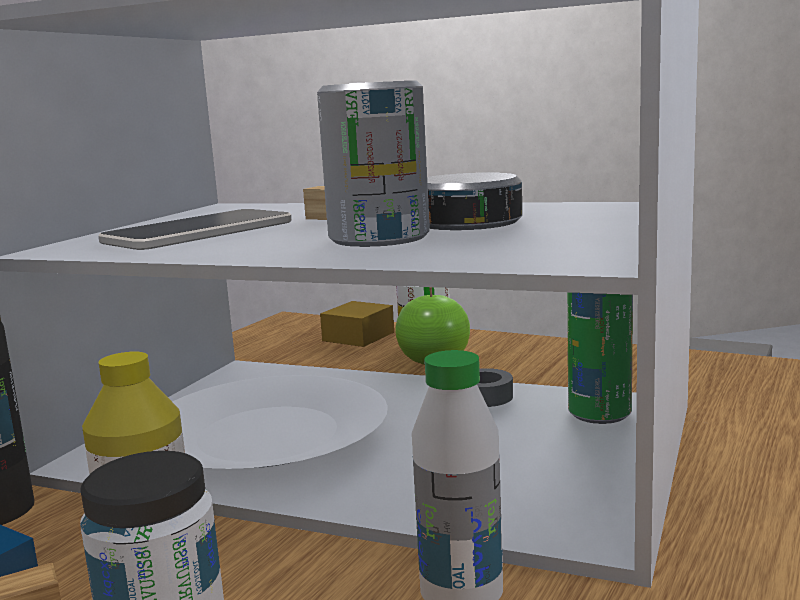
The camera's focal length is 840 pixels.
> What depth would a depth sensor at the camera report for the can seen at <374, 162> in mm? Digits only.
562
> Between the block seen at <357, 323> and the plate seen at <277, 419>, what's closest to the camera?
plate
> What's the distance from my viewpoint to the jar seen at <150, 529> in mm? Digits only.
398
> What's the distance to the spot at pixel <230, 273> from the camera position in mm? Digits only.
543
> Compared to the spot at pixel <16, 567>, how much farther from the lens is the spot at pixel <557, 327> in mm? Digits only.
2764
